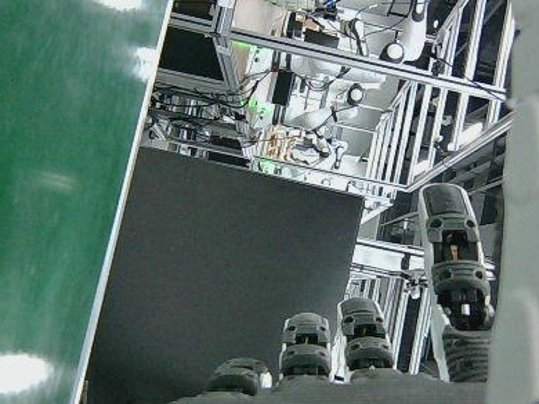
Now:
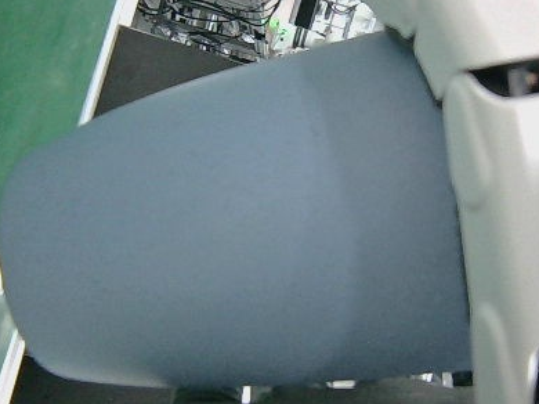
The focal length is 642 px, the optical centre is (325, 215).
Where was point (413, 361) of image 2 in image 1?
out of view
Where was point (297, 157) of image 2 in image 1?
moved
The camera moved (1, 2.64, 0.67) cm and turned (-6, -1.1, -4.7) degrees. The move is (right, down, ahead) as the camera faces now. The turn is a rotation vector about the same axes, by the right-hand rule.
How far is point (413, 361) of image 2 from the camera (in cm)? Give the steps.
Same point in image 1: out of view, so can't triangulate
Depth ≈ 17.5 cm
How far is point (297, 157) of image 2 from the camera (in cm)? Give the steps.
Same point in image 1: it moved, so can't triangulate
Depth ≈ 16.3 cm
